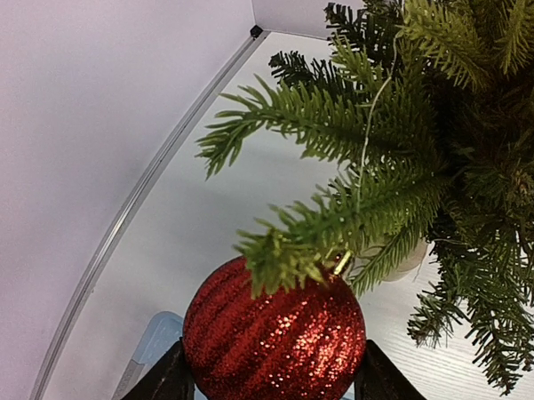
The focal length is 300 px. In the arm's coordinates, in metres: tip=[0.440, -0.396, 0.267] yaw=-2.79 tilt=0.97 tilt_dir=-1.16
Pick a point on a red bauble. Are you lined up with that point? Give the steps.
Red bauble: at (279, 356)
Spot straight below the gripper: (274, 357)
Gap right in the image: about 0.004 m
Gap up in the image: about 0.000 m
Image right, in the arm's axes = (cos(yaw), sin(yaw)) = (cos(-2.79), sin(-2.79)) = (-0.939, -0.344)
Image up, in the arm's axes = (-sin(yaw), cos(yaw)) = (0.344, -0.939)
Move = gap right * image right + gap up * image up = 0.004 * (-0.939, -0.344) + 0.000 * (0.344, -0.939) = (-0.004, -0.001) m
Goal = tip + move = (0.440, -0.396) + (-0.004, -0.001) = (0.436, -0.397) m
Length of the move = sqrt((-0.004)^2 + (-0.001)^2) = 0.004 m
Lined up (within 0.02 m)? 0.004 < 0.02, so yes
